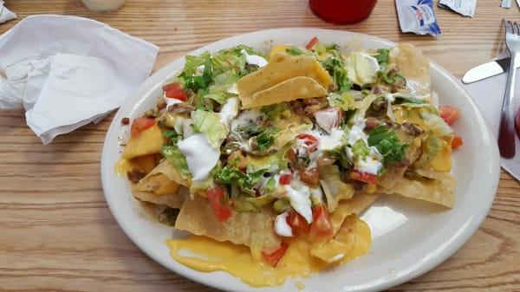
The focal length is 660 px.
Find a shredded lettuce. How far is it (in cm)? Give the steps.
Location: (239, 178)
Edge pixels: (214, 174), (259, 181)
Apparent size = √((259 − 214)² + (181 − 174)²) = 46 px
Physical size ≈ 3.5 cm
Distance = focal length × physical size / apparent size = 660 × 3.5 / 46 = 50.2 cm
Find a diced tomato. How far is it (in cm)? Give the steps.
Location: (218, 203)
Edge pixels: (213, 186), (224, 220)
Apparent size = √((224 − 213)² + (220 − 186)²) = 36 px
Physical size ≈ 2.8 cm
Distance = focal length × physical size / apparent size = 660 × 2.8 / 36 = 51.3 cm
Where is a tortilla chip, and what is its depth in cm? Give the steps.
Location: (230, 228)
Edge pixels: (178, 215), (277, 236)
Apparent size = √((277 − 178)² + (236 − 215)²) = 101 px
Physical size ≈ 7.9 cm
Distance = focal length × physical size / apparent size = 660 × 7.9 / 101 = 51.6 cm
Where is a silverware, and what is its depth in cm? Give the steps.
Location: (509, 93)
Edge pixels: (505, 157), (514, 23)
Apparent size = √((514 − 505)² + (157 − 23)²) = 134 px
Physical size ≈ 12.2 cm
Distance = focal length × physical size / apparent size = 660 × 12.2 / 134 = 60.1 cm
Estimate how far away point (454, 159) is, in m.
0.564
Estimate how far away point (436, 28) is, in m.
0.703
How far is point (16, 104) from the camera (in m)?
0.638
